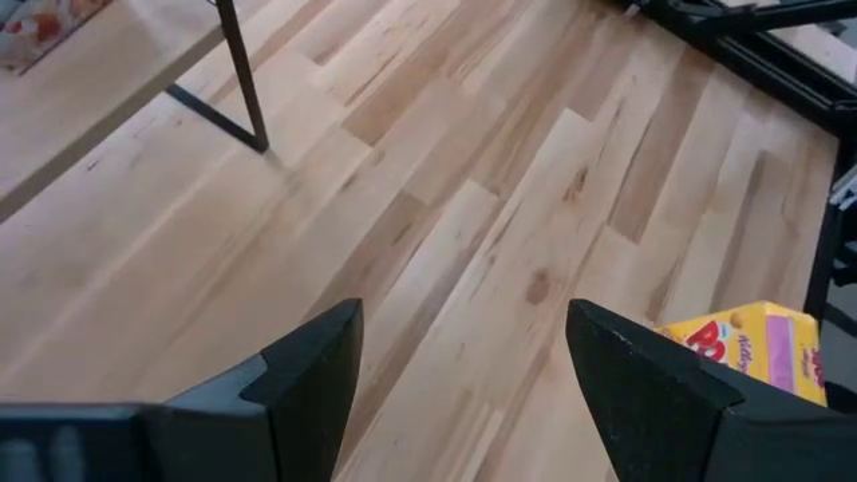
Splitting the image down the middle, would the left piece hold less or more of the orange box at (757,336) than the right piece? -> Less.
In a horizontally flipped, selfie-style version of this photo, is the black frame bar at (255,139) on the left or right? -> Right.
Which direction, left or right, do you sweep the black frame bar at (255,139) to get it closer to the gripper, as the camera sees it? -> Right.
